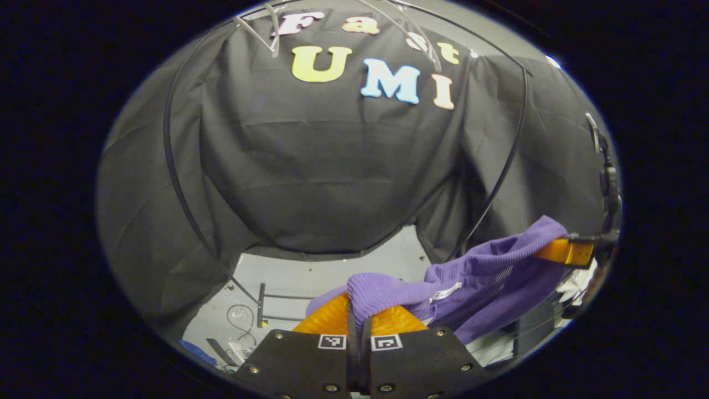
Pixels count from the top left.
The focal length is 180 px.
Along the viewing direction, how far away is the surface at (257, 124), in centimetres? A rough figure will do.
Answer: approx. 74 cm
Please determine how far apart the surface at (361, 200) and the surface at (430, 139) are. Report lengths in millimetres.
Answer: approx. 671 mm
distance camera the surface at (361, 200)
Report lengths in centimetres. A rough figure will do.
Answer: approx. 111 cm
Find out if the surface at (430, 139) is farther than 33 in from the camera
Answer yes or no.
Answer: yes
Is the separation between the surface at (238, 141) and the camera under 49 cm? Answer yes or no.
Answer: no
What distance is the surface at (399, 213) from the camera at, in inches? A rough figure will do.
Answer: approx. 50 in
